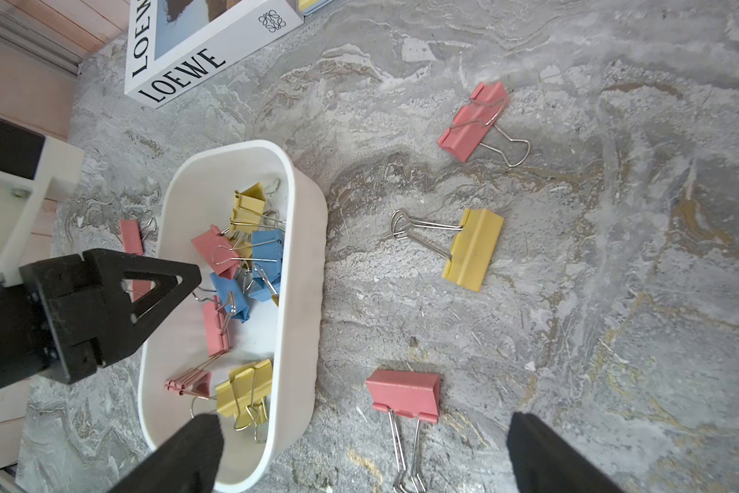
The box at (204, 15) and the yellow binder clip at (468, 256) differ in distance from the gripper's fingertips, and the closer object is the yellow binder clip.
To come in line with the gripper, the pink clip at (405, 391) has to travel across the image to the left.
The vertical direction in the picture that takes the yellow binder clip at (468, 256) to the pink clip at (405, 391) is down.
the box at (204, 15) is the destination; in depth from the camera, the pink clip at (405, 391) goes farther
